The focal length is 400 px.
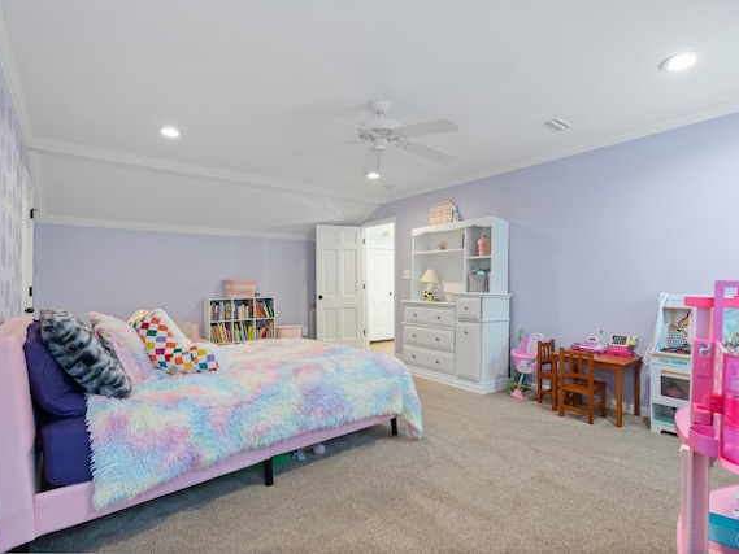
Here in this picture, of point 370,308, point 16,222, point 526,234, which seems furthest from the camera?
point 370,308

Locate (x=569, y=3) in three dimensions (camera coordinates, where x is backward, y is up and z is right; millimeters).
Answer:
(-1789, 1240, 906)

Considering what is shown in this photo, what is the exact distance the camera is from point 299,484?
88.1 inches

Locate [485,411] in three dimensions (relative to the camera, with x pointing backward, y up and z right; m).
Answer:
(-3.40, -1.15, 0.99)

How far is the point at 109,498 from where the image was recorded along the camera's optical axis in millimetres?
1718

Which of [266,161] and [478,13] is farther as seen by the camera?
[266,161]

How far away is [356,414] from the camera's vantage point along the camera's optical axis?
257 centimetres

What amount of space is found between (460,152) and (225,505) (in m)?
3.35

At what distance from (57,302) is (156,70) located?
3.71 meters

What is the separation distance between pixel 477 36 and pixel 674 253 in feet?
7.72

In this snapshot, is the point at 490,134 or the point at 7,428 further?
the point at 490,134

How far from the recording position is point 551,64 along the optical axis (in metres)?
2.29

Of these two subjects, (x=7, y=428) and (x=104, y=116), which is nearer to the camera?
(x=7, y=428)

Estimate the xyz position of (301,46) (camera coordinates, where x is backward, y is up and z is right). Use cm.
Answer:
(-217, 123, -36)

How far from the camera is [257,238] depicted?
241 inches

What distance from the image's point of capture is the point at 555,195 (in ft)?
12.7

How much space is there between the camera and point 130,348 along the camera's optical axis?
2370 millimetres

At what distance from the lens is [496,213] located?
4.39 metres

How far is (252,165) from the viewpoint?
4.27 metres

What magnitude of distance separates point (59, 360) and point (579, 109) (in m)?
3.46

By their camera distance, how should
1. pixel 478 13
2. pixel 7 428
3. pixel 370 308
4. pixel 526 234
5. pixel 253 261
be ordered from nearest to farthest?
pixel 7 428, pixel 478 13, pixel 526 234, pixel 253 261, pixel 370 308

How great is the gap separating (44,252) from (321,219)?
10.8 ft

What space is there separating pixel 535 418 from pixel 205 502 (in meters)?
2.46
